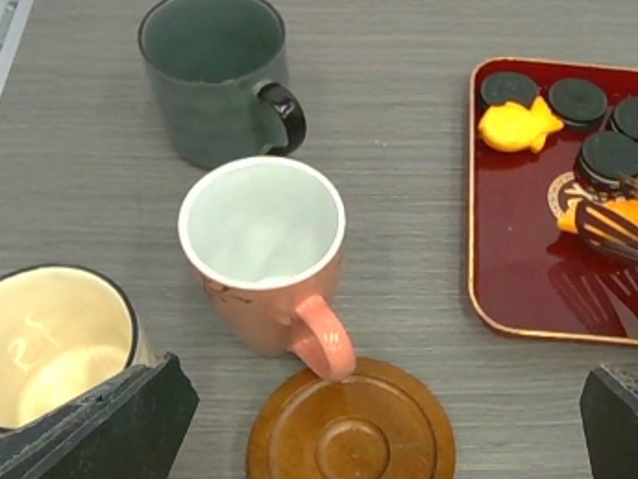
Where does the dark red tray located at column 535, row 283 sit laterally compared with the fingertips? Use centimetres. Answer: right by 9.2 centimetres
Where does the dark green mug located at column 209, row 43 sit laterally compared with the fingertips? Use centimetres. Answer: left by 12.2 centimetres
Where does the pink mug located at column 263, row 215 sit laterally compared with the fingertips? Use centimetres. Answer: left by 7.0 centimetres
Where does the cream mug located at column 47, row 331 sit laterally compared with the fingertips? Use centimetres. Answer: left by 17.9 centimetres
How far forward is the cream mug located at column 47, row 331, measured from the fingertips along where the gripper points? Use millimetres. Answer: 147 millimetres
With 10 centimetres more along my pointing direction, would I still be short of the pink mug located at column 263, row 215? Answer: yes
